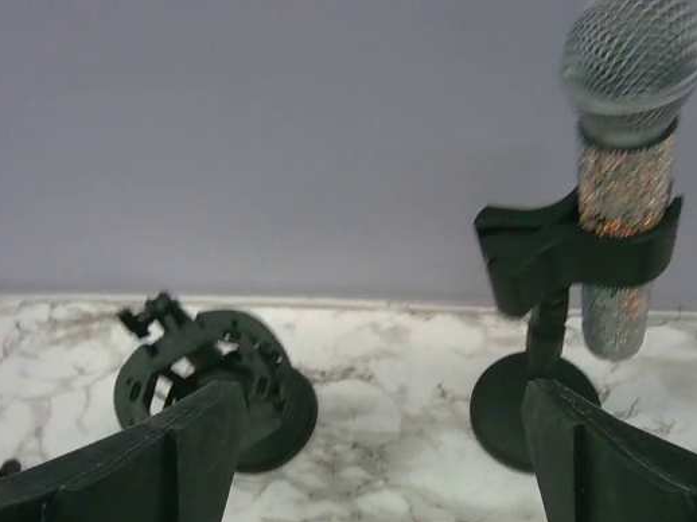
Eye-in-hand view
1. Which way should a virtual pan shift the view, right or left, so that the stand at (537, 250) drifts toward the edge?
Options: left | right
left
2. Which half of the frame is the worse place to drop a tool that must not touch the part of the stand at (537, 250), left or right?
Options: right | left
right
3. If the gripper moved sideways into the round black cage-like shock mount at (190, 354), which side of the gripper, left or right, would trail behind the contact, as the camera sees it?
Options: left | right
right
